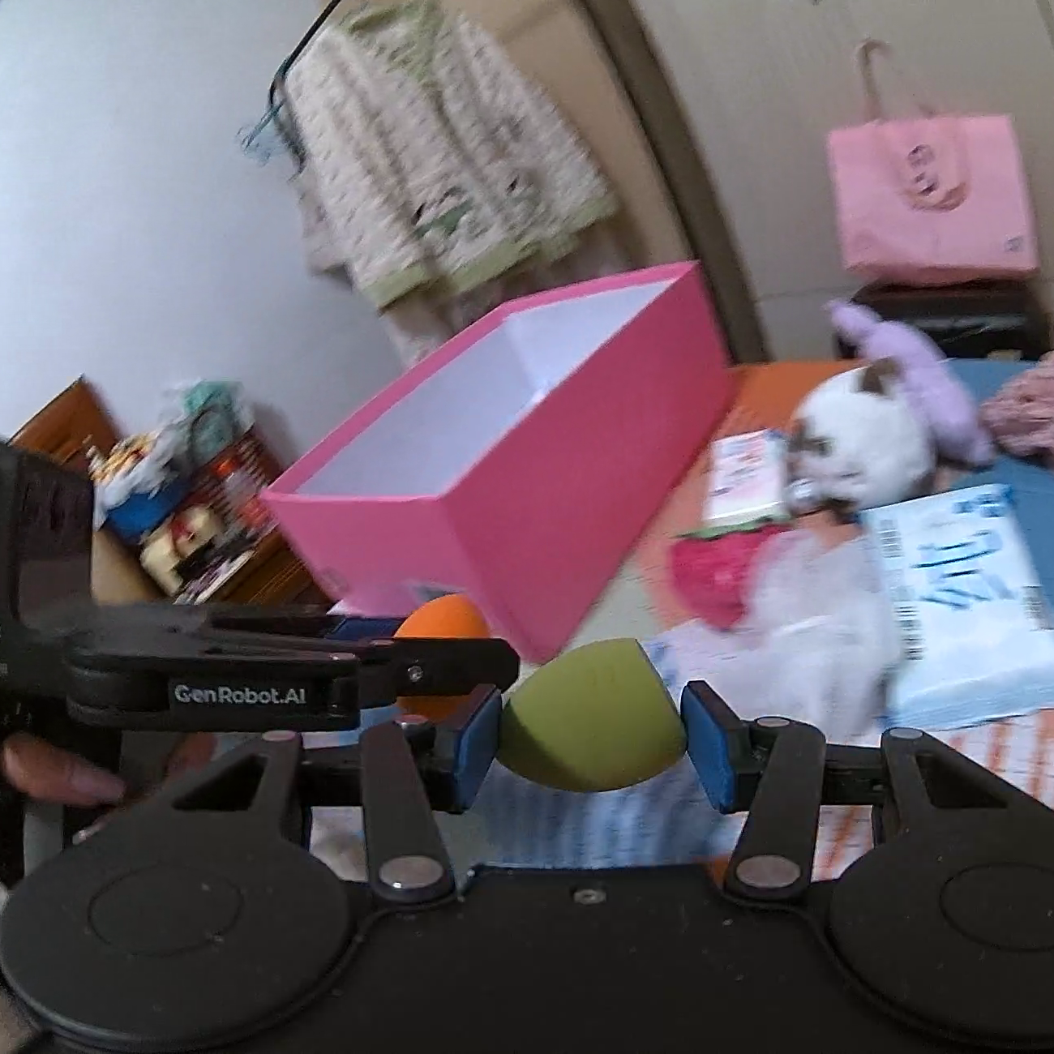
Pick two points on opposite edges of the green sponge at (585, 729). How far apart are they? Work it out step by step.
Actual size ~ 3.5 cm
Edges: (558, 657), (608, 789)
Size in pixels = sqrt((608 - 558)**2 + (789 - 657)**2) = 141 px
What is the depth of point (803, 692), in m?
0.204
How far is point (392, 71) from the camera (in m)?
0.791
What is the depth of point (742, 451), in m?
0.345
